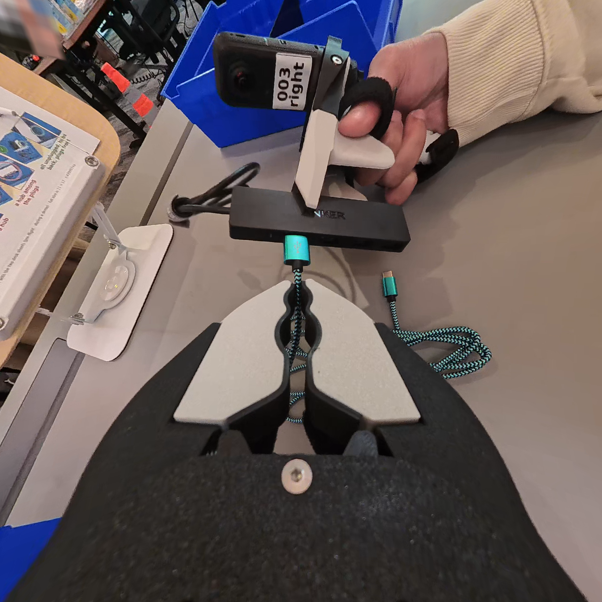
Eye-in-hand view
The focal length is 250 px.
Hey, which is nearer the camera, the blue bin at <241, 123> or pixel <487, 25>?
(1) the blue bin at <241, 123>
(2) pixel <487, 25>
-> 2
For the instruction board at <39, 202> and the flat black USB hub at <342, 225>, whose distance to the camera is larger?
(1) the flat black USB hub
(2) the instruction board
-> 2
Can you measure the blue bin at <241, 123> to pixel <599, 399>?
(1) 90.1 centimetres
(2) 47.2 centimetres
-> 2
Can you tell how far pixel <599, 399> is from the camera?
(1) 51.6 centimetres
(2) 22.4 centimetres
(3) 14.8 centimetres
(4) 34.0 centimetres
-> 3
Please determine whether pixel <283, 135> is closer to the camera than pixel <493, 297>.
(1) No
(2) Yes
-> 1
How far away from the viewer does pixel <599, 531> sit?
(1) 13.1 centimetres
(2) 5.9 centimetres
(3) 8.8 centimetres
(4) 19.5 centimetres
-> 1
